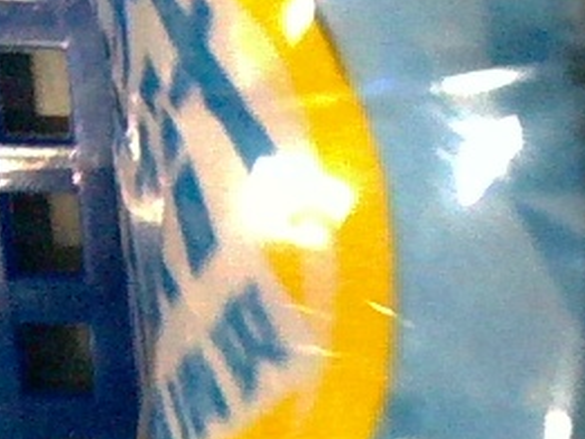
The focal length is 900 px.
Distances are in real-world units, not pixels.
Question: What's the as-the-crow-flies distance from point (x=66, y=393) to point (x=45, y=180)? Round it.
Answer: 3 centimeters.

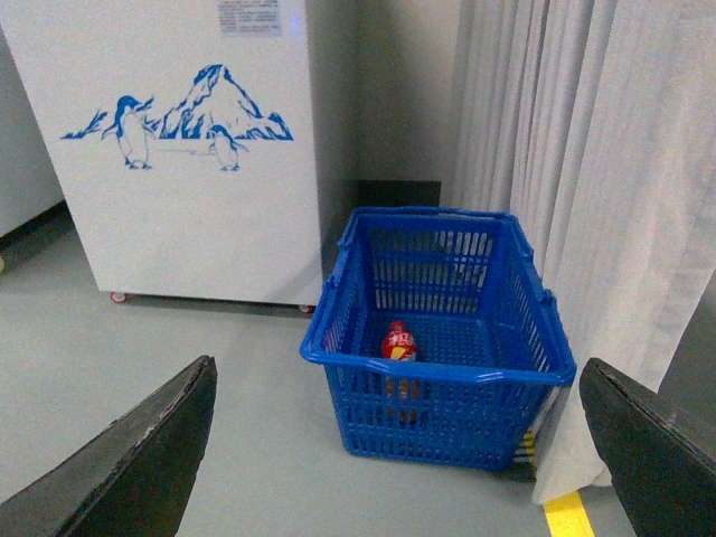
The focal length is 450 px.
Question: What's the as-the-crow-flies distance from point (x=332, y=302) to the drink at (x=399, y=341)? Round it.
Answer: 22 centimeters.

